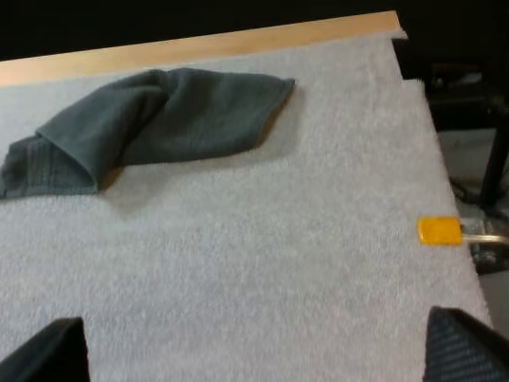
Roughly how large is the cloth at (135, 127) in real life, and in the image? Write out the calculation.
True span ≈ 32.1 cm
Opposite edges: (3, 164), (292, 84)
Apparent span = √((292 - 3)² + (164 - 84)²) = 300 px
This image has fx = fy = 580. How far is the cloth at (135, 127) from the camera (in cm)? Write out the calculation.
Distance = focal length × true span / apparent span = 580 × 32.1 / 300 = 62.1 cm
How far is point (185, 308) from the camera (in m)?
0.494
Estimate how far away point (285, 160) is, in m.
0.579
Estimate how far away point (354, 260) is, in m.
0.498
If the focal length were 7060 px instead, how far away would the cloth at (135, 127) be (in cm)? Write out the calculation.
Distance = focal length × true span / apparent span = 7060 × 32.1 / 300 = 755.4 cm
